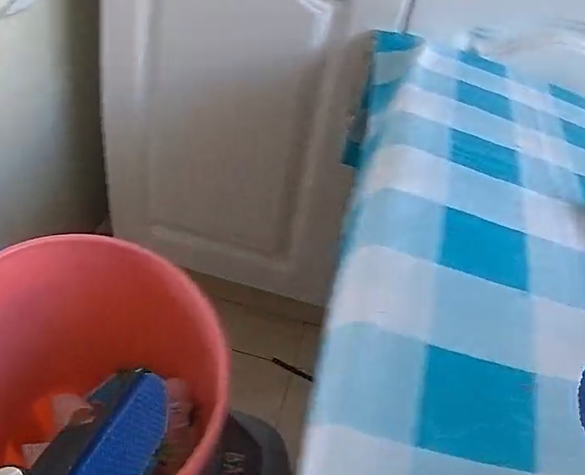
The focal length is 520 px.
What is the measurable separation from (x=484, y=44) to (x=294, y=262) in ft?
1.471

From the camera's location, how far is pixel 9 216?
27.50 inches

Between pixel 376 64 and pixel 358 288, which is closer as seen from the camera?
pixel 358 288

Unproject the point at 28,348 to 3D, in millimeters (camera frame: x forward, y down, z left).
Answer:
(385, 93, 225)

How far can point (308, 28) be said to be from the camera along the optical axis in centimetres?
57.8

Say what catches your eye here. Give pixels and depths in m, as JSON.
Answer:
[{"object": "pink bucket", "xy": [63, 363], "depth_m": 0.426}]

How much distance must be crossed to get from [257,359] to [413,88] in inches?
23.52

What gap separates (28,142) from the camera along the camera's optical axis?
0.696m

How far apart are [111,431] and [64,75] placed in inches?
30.40

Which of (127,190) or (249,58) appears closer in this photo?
(249,58)

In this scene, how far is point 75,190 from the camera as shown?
0.868 meters

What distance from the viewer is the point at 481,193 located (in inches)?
12.95

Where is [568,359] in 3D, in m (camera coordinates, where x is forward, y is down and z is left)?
(0.232, 0.065, -0.140)

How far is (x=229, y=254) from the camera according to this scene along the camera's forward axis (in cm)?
85.4

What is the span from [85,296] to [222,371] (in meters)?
0.151

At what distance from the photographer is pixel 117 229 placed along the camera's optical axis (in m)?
0.887

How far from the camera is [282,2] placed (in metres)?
0.564

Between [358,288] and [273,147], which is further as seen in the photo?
[273,147]
